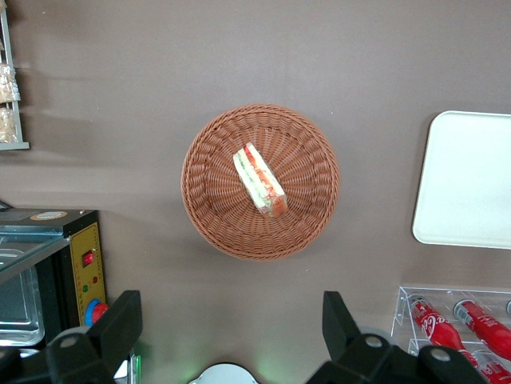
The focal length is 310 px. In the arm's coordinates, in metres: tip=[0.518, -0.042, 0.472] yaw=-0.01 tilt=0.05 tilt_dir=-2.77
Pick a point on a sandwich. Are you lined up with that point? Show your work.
Sandwich: at (260, 180)
Going straight down, the gripper lands at: (258, 188)
Error right in the picture ≈ 0.004 m
Error up in the picture ≈ 0.011 m
Picture right, in the arm's axes = (cos(yaw), sin(yaw)) = (cos(-0.01), sin(-0.01)) = (1.000, -0.010)
Picture up, in the arm's axes = (-sin(yaw), cos(yaw)) = (0.010, 1.000)
Move = error right × picture right + error up × picture up = 0.004 × (1.000, -0.010) + 0.011 × (0.010, 1.000) = (0.004, 0.011) m
New position = tip + move = (0.518, -0.042) + (0.004, 0.011) = (0.522, -0.031) m
Length of the move = √(0.004² + 0.011²) = 0.012 m
Lined up (within 0.02 m)? 0.012 < 0.02, so yes
